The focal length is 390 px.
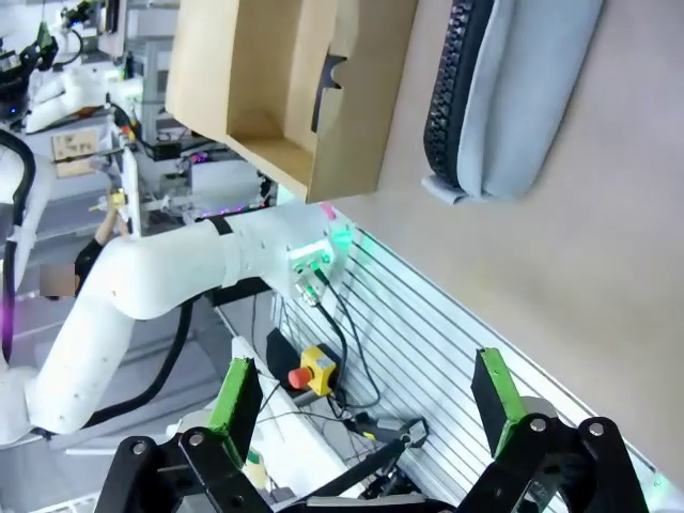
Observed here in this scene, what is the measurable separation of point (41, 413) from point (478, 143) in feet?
2.069

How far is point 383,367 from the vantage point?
0.676 meters

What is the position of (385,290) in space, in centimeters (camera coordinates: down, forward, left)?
(4.1, 61.9, -6.9)

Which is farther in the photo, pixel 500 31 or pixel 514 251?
pixel 514 251

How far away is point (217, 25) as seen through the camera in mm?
356

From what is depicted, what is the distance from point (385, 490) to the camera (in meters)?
0.628

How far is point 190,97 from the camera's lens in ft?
1.408

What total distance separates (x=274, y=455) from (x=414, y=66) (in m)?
0.927

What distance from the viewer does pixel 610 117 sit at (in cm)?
20.7

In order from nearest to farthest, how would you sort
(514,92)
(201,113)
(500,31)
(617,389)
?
(500,31), (514,92), (617,389), (201,113)

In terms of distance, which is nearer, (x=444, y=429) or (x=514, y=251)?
(x=514, y=251)

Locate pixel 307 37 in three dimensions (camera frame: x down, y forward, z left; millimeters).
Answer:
(-256, 389, 39)

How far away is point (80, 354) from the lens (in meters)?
0.444

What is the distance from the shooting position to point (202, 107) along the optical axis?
42.1 cm

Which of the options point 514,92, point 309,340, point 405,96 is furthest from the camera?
point 309,340

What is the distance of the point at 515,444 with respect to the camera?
8.7cm

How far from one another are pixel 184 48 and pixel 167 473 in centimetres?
48.6

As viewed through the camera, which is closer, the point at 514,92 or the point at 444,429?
the point at 514,92

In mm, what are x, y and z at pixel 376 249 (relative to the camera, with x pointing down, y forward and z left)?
(-23, 607, -54)

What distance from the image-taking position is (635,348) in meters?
0.233

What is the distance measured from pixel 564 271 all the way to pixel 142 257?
18.77 inches

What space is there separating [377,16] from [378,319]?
0.480 metres

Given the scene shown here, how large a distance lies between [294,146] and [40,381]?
19.45 inches
